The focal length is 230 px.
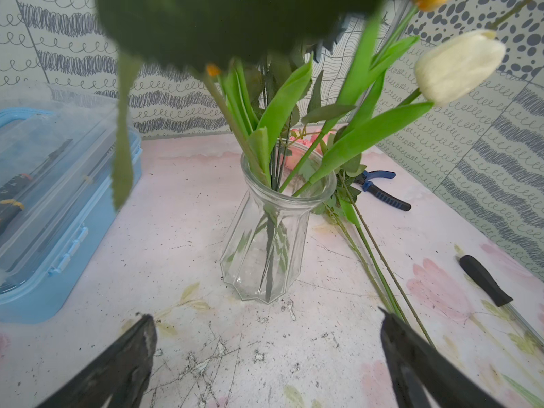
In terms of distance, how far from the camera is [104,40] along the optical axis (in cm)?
37.1

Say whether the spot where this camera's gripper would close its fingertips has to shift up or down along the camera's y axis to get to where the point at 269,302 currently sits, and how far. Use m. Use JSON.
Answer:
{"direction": "down", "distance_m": 0.069}

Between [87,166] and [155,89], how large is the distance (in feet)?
0.815

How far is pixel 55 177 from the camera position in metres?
0.259

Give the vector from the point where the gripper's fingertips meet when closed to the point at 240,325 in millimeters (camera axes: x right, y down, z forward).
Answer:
(-38, 92, 189)

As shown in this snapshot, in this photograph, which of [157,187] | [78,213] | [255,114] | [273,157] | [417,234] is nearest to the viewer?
[255,114]

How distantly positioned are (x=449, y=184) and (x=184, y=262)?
693 millimetres

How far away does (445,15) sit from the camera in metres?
0.562

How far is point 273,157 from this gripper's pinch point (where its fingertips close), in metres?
0.158

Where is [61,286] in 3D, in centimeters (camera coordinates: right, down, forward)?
(-22.4, 8.2, 24.2)

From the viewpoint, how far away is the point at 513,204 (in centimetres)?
53.1

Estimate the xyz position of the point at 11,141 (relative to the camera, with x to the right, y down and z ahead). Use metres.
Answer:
(-0.279, -0.063, 0.238)

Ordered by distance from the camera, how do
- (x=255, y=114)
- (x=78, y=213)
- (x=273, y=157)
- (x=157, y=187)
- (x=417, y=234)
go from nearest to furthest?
(x=255, y=114)
(x=273, y=157)
(x=78, y=213)
(x=157, y=187)
(x=417, y=234)

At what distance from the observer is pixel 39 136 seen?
0.269 m

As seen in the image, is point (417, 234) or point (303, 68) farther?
point (417, 234)

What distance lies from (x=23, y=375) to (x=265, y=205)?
272 mm

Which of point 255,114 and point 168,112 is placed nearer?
point 255,114

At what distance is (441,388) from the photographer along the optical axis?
6.5 cm

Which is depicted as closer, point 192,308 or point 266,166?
point 266,166

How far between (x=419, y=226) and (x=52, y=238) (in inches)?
23.59

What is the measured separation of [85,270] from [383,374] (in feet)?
1.278

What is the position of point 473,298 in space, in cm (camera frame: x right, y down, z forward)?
(34.3, 15.0, 39.9)

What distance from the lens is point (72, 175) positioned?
257 millimetres

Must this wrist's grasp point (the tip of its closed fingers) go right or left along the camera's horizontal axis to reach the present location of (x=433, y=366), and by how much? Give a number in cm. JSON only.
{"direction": "right", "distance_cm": 4.8}

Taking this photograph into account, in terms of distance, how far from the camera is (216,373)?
24.9 cm

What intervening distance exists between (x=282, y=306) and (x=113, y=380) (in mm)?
262

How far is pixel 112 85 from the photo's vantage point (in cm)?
41.7
